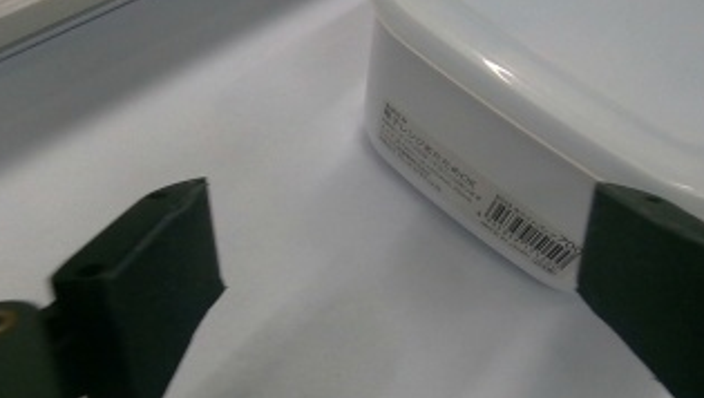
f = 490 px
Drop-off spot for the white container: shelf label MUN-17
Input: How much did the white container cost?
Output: Can't tell from the photo
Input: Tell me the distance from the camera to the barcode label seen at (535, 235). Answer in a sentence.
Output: The distance between the lens and the barcode label seen at (535, 235) is 5.4in.
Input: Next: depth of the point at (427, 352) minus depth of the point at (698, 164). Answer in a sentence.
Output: Taking the point at (698, 164) as the reference, the point at (427, 352) is farther away by 1.2in.
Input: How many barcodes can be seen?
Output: One
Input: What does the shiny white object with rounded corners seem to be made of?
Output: Plastic, by the look of it
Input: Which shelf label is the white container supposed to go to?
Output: It should go to the shelf labelled MUN-17.
